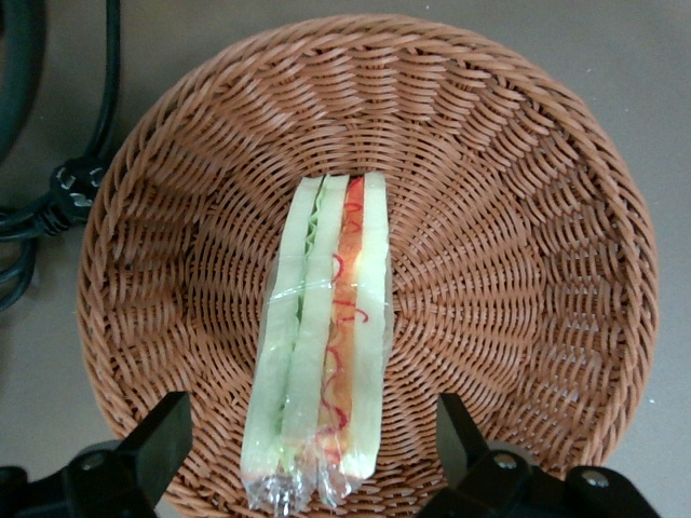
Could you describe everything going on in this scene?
A round, reddish-brown wicker basket sits on a plain grey surface, holding what looks like a sandwich in clear plastic wrapping. The sandwich has pale slices with green and orange-red fillings between them. Black gripper fingers reach in from the bottom edge, and dark cables lie at the upper left.

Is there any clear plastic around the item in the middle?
Yes, there is.

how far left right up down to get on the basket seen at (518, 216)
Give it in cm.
11.3 right, 6.6 up

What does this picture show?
It shows a wrapped sandwich-like item lying in a round woven basket, with a black gripper at the bottom edge of the view.

